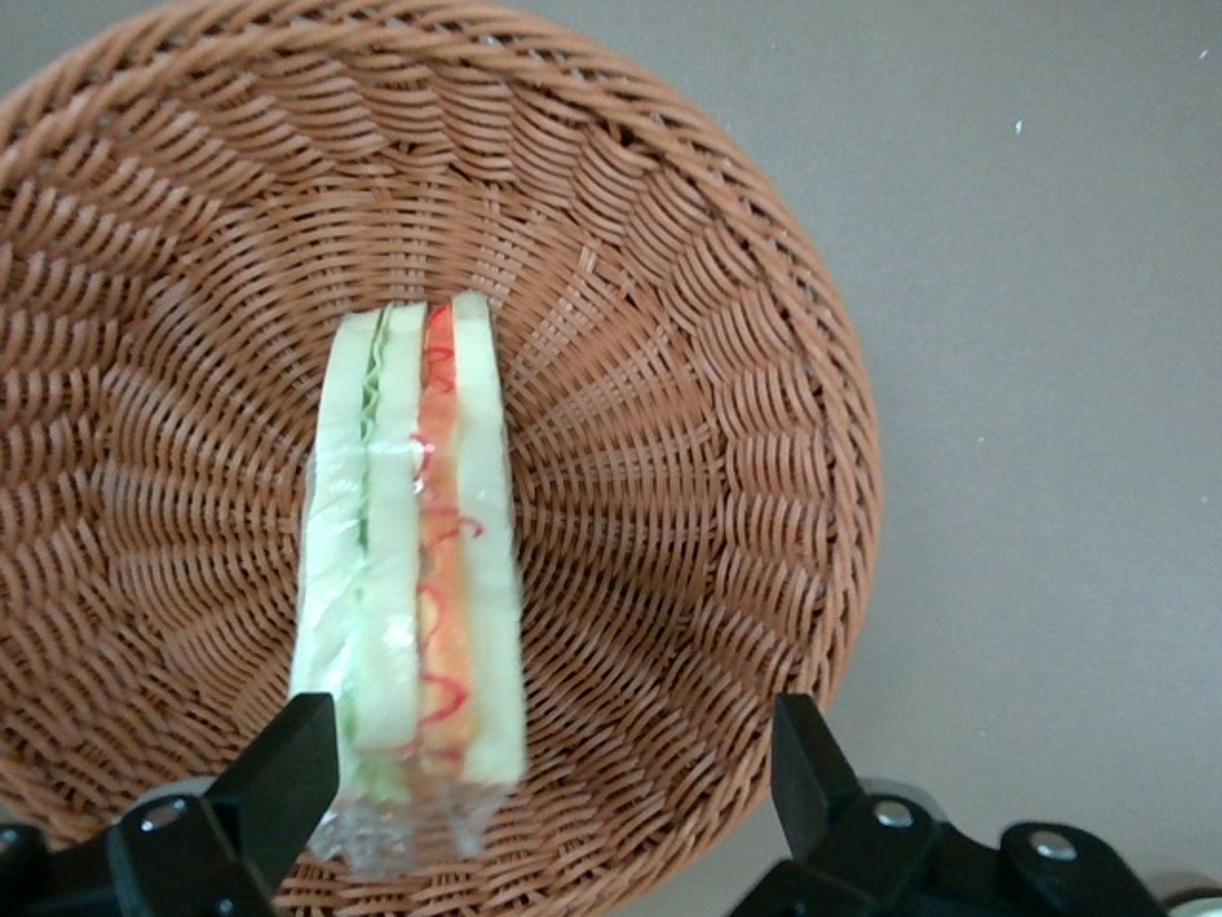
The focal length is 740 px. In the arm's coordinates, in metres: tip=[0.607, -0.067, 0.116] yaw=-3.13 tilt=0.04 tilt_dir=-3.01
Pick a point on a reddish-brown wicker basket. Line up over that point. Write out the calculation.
Reddish-brown wicker basket: pixel (235, 172)
Going straight down, the gripper lands at: (568, 570)
Gap right in the picture ≈ -0.099 m
Gap up in the picture ≈ 0.133 m
Picture right, in the arm's axes = (cos(yaw), sin(yaw)) = (cos(-3.13), sin(-3.13)) = (-1.000, -0.012)
Picture up, in the arm's axes = (-sin(yaw), cos(yaw)) = (0.012, -1.000)
Move = gap right × picture right + gap up × picture up = -0.099 × (-1.000, -0.012) + 0.133 × (0.012, -1.000) = (0.101, -0.132) m
Goal = tip + move = (0.607, -0.067) + (0.101, -0.132) = (0.708, -0.199) m
Length of the move = √(0.101² + (-0.132)²) = 0.166 m
Lined up already (within 0.02 m)? 0.166 ≥ 0.02, so no
